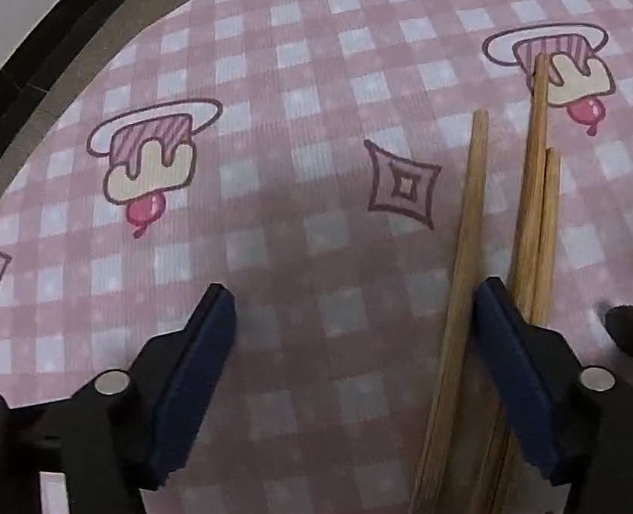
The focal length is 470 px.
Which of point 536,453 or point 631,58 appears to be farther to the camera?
point 631,58

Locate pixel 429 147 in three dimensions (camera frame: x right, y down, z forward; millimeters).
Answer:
(35, -33, 140)

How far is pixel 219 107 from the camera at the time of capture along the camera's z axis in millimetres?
157

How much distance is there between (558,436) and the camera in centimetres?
6.9

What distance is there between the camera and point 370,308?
126 millimetres

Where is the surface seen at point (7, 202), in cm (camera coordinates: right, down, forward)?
(-12.3, -1.5, 15.7)

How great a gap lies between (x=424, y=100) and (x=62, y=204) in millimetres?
133

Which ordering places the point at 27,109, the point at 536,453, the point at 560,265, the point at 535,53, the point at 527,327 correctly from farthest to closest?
1. the point at 27,109
2. the point at 535,53
3. the point at 560,265
4. the point at 527,327
5. the point at 536,453

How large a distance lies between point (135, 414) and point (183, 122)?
110mm

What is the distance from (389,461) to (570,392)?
5.3 cm

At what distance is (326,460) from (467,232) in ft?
0.238

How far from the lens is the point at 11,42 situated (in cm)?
107.3

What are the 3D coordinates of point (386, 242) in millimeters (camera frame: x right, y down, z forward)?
(19, -4, 132)

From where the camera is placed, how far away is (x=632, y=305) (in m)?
0.113

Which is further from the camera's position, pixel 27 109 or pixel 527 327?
pixel 27 109

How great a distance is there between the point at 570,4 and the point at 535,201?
98mm

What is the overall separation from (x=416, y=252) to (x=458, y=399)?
4.3 cm

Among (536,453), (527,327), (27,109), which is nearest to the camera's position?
(536,453)

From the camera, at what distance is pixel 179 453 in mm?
82

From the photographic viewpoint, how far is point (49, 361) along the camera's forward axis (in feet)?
0.435

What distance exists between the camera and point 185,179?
148 millimetres

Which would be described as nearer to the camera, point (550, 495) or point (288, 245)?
point (550, 495)

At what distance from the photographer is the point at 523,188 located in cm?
12.9
